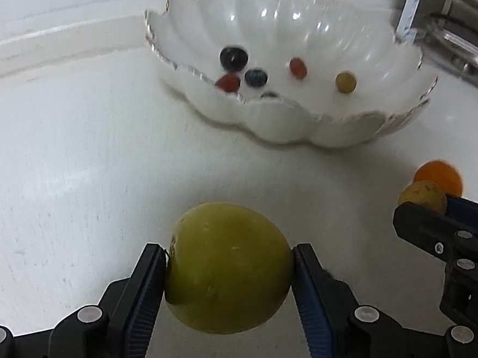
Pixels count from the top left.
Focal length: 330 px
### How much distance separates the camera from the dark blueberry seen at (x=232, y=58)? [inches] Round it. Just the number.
13

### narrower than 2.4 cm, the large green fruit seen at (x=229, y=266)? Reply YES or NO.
NO

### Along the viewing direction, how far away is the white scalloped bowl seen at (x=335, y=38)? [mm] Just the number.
379

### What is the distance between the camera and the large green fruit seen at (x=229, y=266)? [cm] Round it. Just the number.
10

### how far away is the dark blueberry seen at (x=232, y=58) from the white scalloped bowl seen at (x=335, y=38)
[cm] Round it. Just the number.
15

